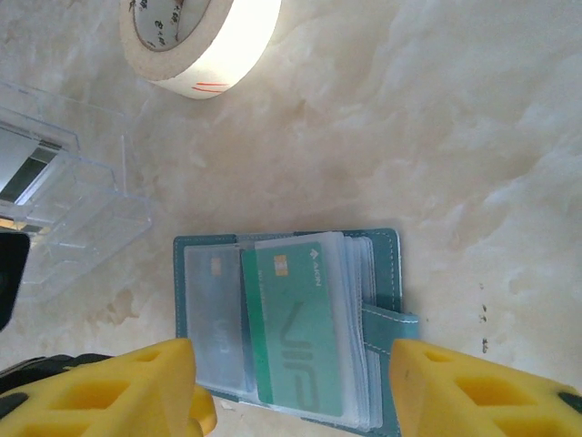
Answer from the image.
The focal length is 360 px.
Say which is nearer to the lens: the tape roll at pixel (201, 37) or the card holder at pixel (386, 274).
the card holder
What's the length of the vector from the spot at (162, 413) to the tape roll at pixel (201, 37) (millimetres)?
196 millimetres
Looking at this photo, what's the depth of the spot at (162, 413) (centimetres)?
7.2 centimetres
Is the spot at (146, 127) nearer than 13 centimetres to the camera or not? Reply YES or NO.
NO
